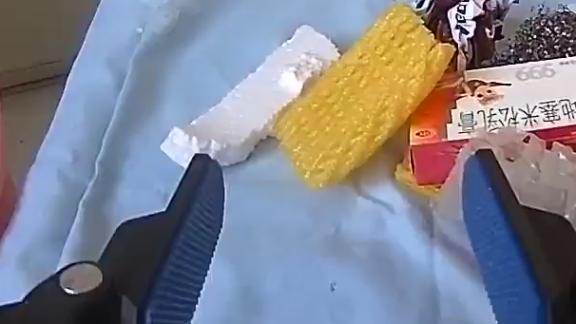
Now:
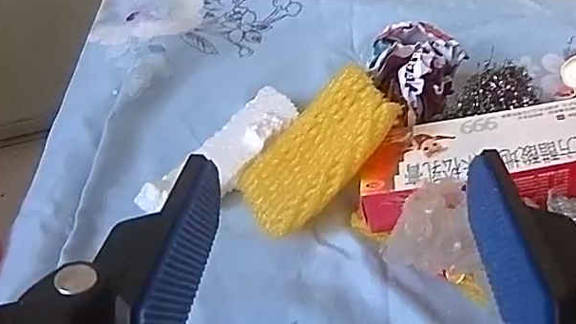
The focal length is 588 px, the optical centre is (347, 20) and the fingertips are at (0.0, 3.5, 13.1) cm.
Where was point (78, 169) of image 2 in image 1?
[99, 114]
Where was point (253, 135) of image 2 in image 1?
[290, 77]
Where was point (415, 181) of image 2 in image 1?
[470, 131]
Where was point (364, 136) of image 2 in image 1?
[417, 79]
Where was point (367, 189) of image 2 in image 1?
[417, 137]
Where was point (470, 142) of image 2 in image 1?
[527, 90]
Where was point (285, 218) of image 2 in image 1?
[327, 167]
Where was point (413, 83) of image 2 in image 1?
[465, 25]
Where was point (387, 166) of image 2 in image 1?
[439, 113]
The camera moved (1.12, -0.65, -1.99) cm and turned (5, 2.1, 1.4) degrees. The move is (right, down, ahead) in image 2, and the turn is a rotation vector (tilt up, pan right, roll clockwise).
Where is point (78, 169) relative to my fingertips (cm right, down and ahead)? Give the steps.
In image 1: (99, 114)
Lens distortion: too large to triangulate
Depth: about 25.6 cm
Right of the camera: about -13.0 cm
Down from the camera: about 7.2 cm
From the fingertips = (right, down, depth) - fingertips = (-13.0, 7.2, 25.6) - (0.0, 3.5, 13.1) = (-13.0, 3.7, 12.5) cm
Would the fingertips close on that exact spot? no
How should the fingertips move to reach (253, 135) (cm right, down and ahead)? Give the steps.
In image 1: (290, 77)
Lens distortion: too large to triangulate
Depth: about 27.9 cm
Right of the camera: about -4.6 cm
Down from the camera: about 5.6 cm
From the fingertips = (right, down, depth) - fingertips = (-4.6, 5.6, 27.9) - (0.0, 3.5, 13.1) = (-4.6, 2.1, 14.8) cm
Would the fingertips close on that exact spot? no
